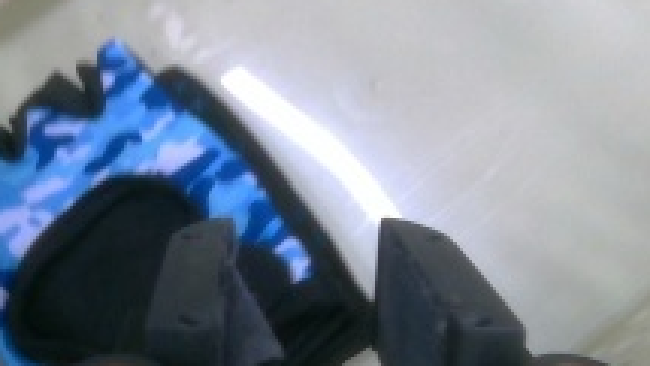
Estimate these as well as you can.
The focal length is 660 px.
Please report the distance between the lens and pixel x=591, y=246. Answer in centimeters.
18.9 cm
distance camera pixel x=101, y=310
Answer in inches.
6.2 in
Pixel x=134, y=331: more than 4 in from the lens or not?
Yes
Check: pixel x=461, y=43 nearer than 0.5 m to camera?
Yes
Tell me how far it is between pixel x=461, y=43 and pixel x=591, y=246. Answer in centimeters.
7.3 cm
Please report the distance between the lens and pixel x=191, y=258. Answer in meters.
0.088 m
